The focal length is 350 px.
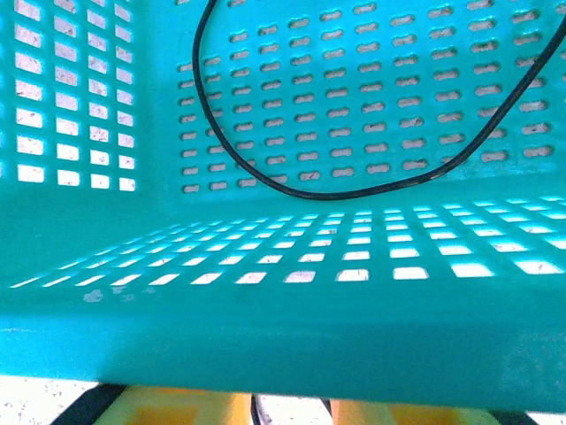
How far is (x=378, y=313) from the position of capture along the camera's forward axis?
0.051 metres

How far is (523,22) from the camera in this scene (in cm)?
13.6

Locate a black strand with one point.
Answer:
(329,196)

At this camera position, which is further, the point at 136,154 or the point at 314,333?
the point at 136,154

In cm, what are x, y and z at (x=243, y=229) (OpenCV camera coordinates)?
(-1.6, 0.5, 13.7)

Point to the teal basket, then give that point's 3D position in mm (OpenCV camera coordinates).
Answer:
[354,328], at (10, 16, 50)

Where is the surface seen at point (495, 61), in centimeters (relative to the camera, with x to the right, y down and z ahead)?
(8.5, -6.2, 13.8)

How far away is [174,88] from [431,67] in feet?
0.401

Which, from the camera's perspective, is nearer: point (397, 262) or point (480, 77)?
point (397, 262)

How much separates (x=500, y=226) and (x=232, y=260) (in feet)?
0.250

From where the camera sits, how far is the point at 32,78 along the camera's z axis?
12.8cm

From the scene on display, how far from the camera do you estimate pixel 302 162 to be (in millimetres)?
158

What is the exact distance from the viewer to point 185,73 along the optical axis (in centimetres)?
17.6

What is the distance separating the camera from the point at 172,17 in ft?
0.587

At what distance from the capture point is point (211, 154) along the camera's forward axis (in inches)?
6.71

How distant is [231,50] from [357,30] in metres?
0.061

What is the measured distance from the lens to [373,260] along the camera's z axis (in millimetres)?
79

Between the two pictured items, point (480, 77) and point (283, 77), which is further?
point (283, 77)

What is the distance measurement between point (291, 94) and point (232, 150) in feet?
0.124
